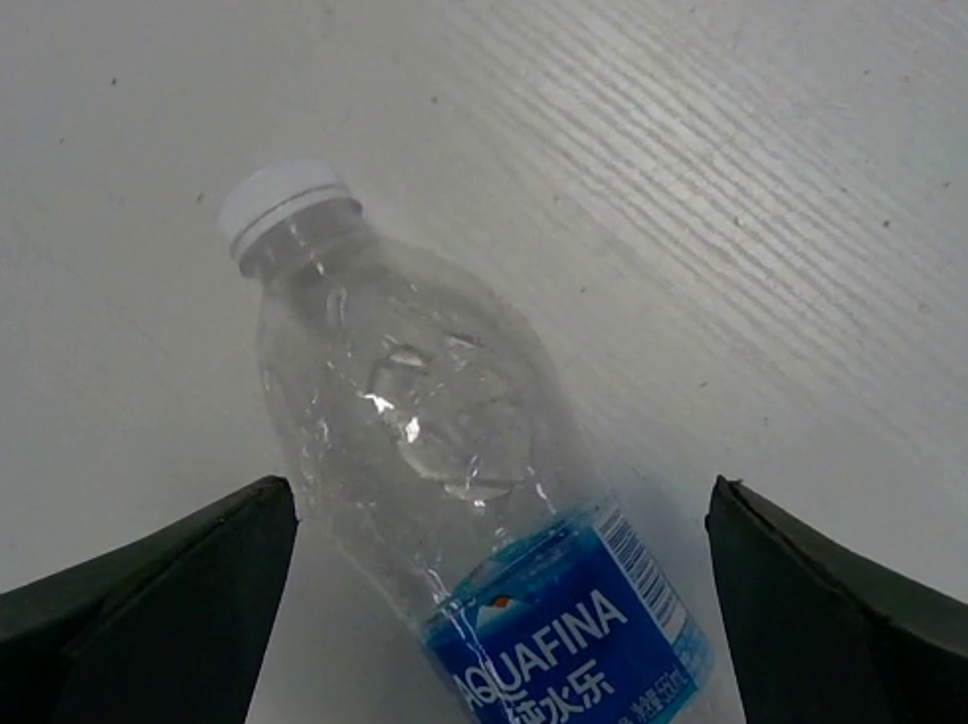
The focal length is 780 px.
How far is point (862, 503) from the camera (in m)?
0.20
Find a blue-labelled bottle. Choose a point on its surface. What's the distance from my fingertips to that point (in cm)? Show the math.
Where the fingertips would meet: pixel (500, 495), depth ≈ 14.9 cm
Blue-labelled bottle: pixel (428, 432), depth ≈ 21.4 cm
Ahead = object depth - fingertip depth = 21.4 - 14.9 = 6.5 cm
Right of the fingertips ≈ -2.3 cm
Down from the fingertips ≈ -1.0 cm
Straight-line distance = sqrt(ahead^2 + right^2 + down^2) = sqrt(6.5^2 + (-2.3)^2 + (-1.0)^2) = 7.0 cm
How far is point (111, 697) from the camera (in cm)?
8.5
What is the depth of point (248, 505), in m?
0.12
